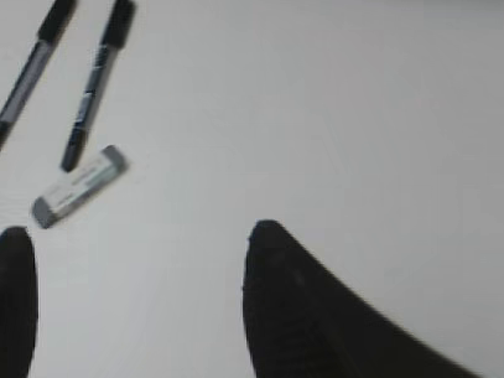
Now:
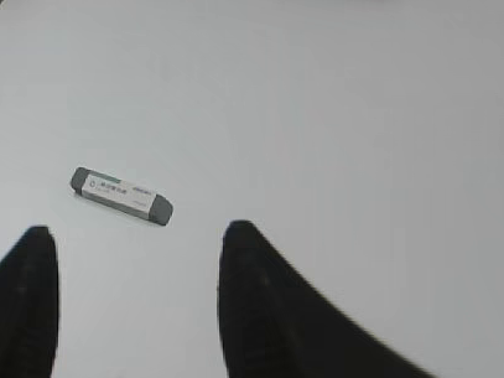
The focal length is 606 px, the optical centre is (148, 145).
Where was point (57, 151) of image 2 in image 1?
[134, 236]
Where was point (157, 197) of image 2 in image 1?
hidden
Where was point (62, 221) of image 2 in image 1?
[146, 324]
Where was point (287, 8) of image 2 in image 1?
[392, 24]
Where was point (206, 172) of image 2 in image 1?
hidden
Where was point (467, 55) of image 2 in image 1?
out of view
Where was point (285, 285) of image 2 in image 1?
on the gripper
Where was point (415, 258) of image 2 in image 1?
out of view
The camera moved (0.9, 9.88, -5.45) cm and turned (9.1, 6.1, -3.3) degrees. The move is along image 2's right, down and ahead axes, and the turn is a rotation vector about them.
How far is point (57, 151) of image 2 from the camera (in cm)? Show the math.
In image 1: (134, 236)
Lens distortion: small
Without the rotation = (134, 236) rotated by (-9.1, -6.1, 3.3) degrees = (59, 336)
Disparity in y = 336 − 151 = 185 px
Pixels from centre = 336 − 145 = 191 px
Depth = (focal length × move down − pixels from centre × move ahead) ÷ disparity = (606 × 9.88 − 191 × (-5.45)) ÷ 185 = (5987.28 − (-1040.95)) ÷ 185 = 7028.23 ÷ 185 = 38.0 cm
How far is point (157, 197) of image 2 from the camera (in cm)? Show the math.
In image 1: hidden, so can't triangulate
Estimated depth ≈ 35.7 cm
